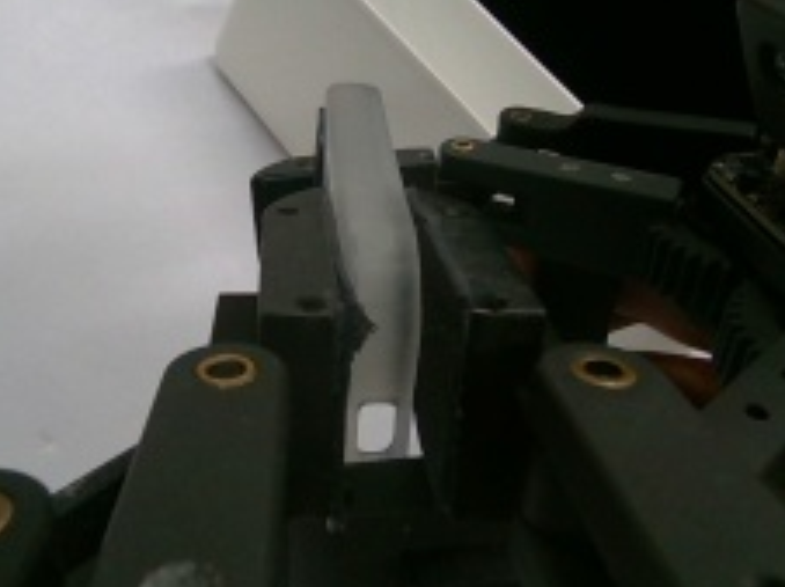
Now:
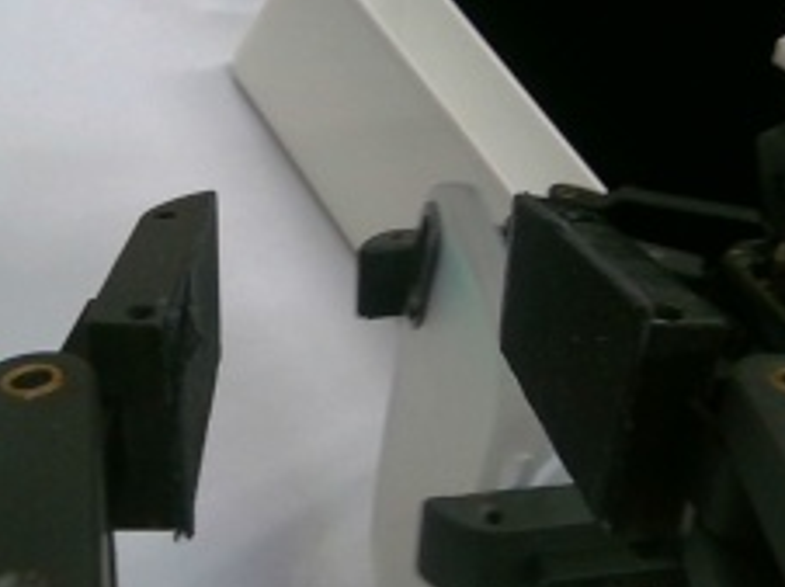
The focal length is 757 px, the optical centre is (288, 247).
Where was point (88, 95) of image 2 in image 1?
[55, 98]
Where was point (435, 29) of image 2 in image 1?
out of view
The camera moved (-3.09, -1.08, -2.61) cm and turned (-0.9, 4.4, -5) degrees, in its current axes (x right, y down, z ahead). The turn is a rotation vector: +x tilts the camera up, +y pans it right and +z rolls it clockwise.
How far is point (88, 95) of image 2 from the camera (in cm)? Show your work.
In image 1: (55, 98)
Lens distortion: small
Corrected for the turn = (55, 98) rotated by (0.9, -4.4, 5) degrees = (4, 59)
Parallax in x = 4 - 88 = -84 px
Pixels from centre = 4 - 288 = -284 px
Depth = (focal length * move right - pixels from centre * move ahead) / parallax = (757 * (-3.09) - (-284) * (-2.61)) / (-84) = (-2339.13 - 741.24) / (-84) = -3080.37 / (-84) = 36.7 cm
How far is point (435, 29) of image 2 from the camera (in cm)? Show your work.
In image 1: out of view, so can't triangulate
Estimated depth: about 44.9 cm
